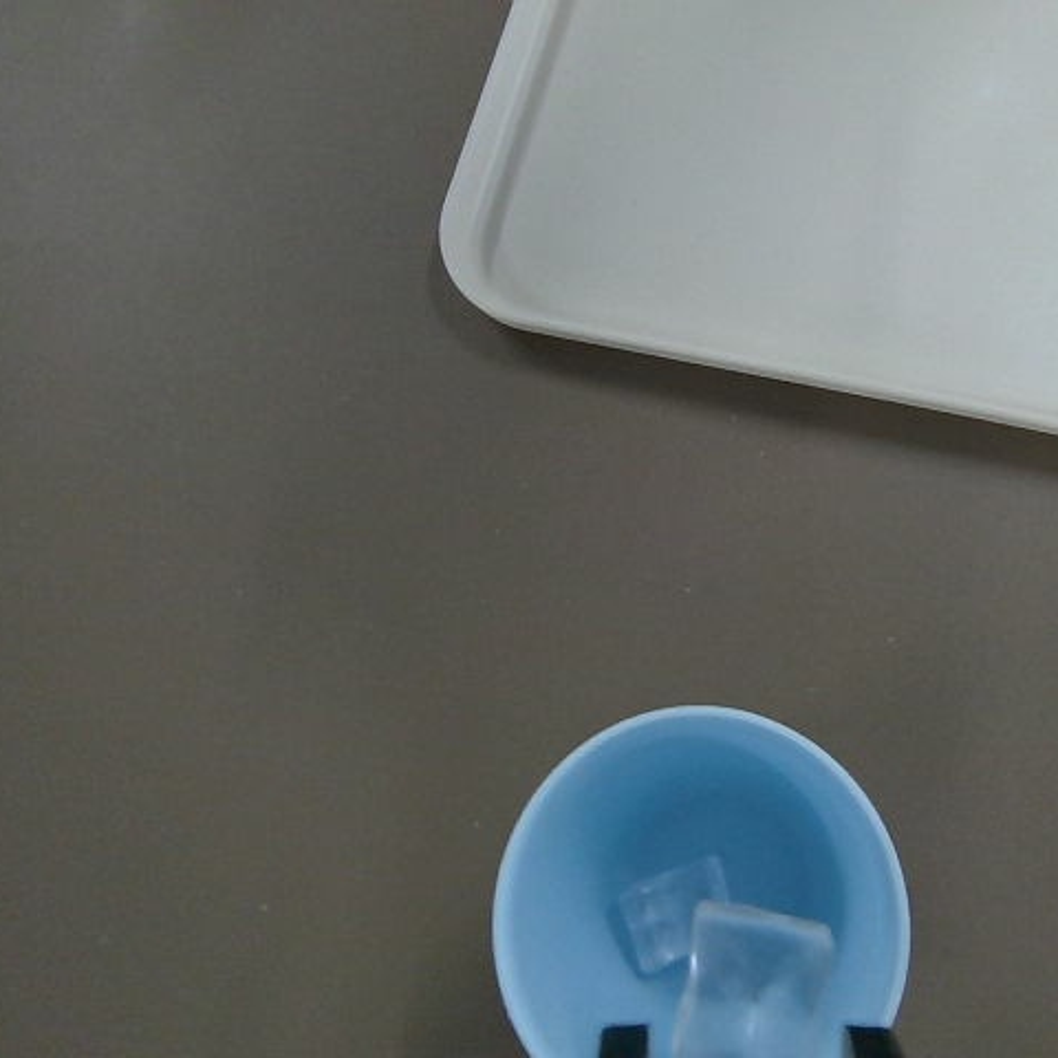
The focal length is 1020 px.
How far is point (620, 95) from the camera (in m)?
0.33
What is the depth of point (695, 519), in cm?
29.1
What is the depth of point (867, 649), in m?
0.28
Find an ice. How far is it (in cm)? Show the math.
Position in the image: (759, 964)
Opposite edges: (688, 977), (819, 1001)
Size in pixels = √((819 − 688)² + (1001 − 977)²) = 133 px
Real size ≈ 2.1 cm
Depth = focal length × real size ÷ size in pixels = 1020 × 2.1 ÷ 133 = 16.1 cm
